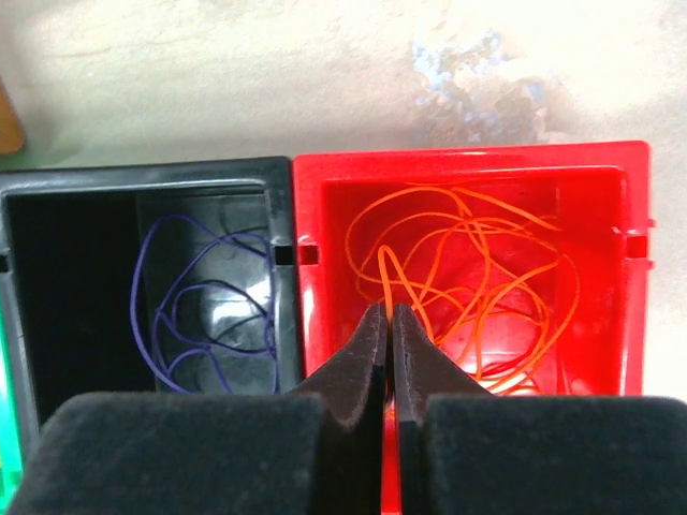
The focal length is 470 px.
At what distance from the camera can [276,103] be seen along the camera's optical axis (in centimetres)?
24.6

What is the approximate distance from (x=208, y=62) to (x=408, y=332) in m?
0.200

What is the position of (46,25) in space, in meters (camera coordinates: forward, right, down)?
(0.265, -0.156, -0.123)

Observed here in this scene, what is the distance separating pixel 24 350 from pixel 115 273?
0.058 metres

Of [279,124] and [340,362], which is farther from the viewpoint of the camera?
[279,124]

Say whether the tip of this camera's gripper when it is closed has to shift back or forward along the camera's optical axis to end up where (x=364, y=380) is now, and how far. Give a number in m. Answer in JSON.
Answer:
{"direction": "back", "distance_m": 0.064}

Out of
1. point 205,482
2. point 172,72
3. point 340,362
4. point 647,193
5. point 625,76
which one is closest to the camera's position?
point 205,482

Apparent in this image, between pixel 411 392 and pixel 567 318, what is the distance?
0.155 m

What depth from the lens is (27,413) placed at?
0.199m

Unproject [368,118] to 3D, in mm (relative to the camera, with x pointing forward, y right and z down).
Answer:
(237, 13, -70)

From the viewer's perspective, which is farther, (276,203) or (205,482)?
(276,203)

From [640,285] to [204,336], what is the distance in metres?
0.214

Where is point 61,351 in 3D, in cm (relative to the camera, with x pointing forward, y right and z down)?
(21.1, -11.9, 4.0)

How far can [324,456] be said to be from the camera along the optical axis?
3.7cm

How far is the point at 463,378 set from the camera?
8.5cm

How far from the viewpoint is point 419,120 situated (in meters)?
0.232

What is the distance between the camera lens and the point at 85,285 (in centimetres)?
22.5

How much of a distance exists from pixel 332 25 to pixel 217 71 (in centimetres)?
6.4

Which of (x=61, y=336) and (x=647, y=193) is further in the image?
(x=61, y=336)

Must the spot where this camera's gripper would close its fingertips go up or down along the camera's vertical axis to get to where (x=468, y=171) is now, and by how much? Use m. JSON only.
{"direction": "up", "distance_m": 0.047}

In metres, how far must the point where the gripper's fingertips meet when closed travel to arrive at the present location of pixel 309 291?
0.034

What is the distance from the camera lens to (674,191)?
0.693ft

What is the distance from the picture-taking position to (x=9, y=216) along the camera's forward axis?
0.624ft

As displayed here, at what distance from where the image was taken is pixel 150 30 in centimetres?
25.4

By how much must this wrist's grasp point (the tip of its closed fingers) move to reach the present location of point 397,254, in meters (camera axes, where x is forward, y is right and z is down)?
(0.086, 0.013, -0.019)

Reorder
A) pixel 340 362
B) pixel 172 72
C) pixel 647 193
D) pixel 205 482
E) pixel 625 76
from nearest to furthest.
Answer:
pixel 205 482
pixel 340 362
pixel 647 193
pixel 625 76
pixel 172 72
